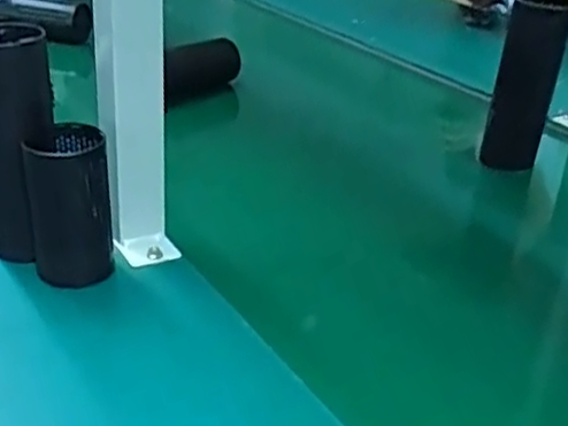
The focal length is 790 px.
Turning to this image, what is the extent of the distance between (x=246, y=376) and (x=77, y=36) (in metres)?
0.779

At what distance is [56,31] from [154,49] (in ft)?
2.031

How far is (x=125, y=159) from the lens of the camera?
56.9 centimetres

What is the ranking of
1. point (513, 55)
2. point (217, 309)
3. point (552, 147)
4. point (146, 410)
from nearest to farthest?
point (146, 410) < point (217, 309) < point (513, 55) < point (552, 147)

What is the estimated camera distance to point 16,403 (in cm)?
44.7

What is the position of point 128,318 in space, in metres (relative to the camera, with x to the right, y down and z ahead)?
(-0.106, 0.072, 0.527)

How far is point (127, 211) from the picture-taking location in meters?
0.589

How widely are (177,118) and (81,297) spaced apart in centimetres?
39.5

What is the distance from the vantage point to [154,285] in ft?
1.830

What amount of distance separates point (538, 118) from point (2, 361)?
54.7cm

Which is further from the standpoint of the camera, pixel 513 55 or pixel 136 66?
pixel 513 55

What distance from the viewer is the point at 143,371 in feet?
1.547

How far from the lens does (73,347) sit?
49.9cm

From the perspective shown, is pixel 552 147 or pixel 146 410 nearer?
pixel 146 410

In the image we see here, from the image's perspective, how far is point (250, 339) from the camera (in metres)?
0.494

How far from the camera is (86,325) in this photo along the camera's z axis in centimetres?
52.0

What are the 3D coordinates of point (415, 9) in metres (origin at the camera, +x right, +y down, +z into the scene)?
(0.227, -0.354, 1.414)

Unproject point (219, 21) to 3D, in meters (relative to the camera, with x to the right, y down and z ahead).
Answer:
(-0.118, -0.342, 1.423)

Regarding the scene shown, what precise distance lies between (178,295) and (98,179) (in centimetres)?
9.9

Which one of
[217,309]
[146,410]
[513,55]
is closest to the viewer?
[146,410]

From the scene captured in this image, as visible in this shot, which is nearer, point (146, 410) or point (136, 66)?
point (146, 410)

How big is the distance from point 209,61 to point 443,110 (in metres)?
0.590

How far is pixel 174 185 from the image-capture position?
873mm
